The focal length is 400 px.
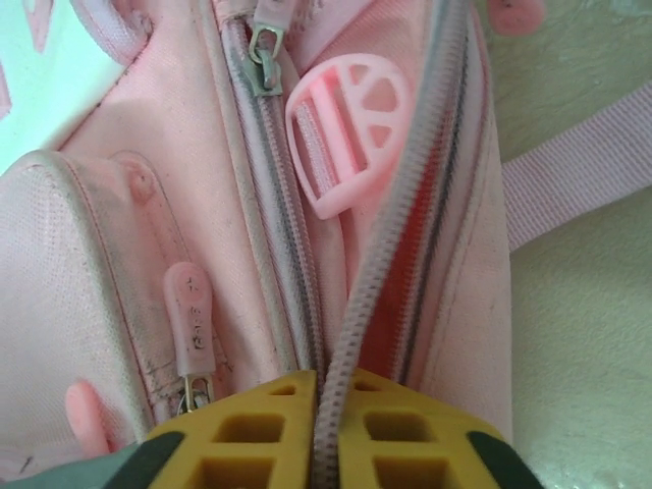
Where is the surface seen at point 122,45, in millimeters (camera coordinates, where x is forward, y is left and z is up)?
(119, 60, 59)

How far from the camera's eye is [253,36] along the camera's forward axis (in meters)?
0.10

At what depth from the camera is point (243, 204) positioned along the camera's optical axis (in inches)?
3.86

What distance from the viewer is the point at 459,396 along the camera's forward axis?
0.09 m

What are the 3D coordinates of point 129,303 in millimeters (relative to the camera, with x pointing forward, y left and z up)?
(99, 48, -15)

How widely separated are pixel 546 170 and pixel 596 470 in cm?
9.3

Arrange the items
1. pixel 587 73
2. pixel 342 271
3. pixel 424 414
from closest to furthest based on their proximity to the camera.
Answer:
1. pixel 424 414
2. pixel 342 271
3. pixel 587 73

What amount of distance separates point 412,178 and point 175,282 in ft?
0.22

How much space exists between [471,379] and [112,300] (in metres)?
0.09

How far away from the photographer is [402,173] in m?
0.07

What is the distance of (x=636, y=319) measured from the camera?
0.12m

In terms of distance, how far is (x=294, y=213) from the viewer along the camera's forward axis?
95 mm

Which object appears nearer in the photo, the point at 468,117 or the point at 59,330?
the point at 468,117

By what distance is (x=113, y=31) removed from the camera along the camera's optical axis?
11.9cm

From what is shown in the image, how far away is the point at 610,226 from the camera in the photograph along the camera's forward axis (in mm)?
117

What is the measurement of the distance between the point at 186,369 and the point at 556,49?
0.462ft

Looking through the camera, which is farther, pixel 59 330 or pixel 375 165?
pixel 59 330

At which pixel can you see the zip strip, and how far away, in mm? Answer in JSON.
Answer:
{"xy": [352, 336], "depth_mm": 70}
